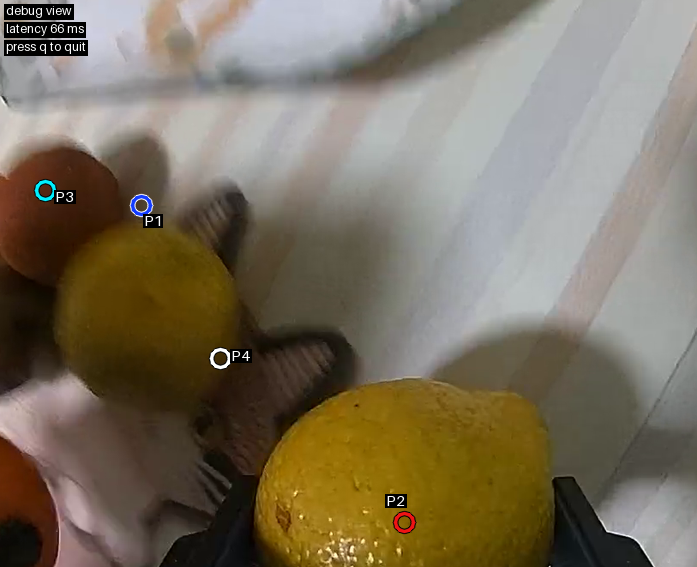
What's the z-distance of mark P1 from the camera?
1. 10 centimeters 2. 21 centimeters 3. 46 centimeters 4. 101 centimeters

2.

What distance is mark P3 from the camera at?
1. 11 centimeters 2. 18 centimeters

2.

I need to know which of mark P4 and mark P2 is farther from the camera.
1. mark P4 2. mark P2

1.

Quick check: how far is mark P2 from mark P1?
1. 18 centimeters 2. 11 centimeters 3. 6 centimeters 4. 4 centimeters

1.

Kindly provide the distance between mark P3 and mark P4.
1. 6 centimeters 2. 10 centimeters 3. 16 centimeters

2.

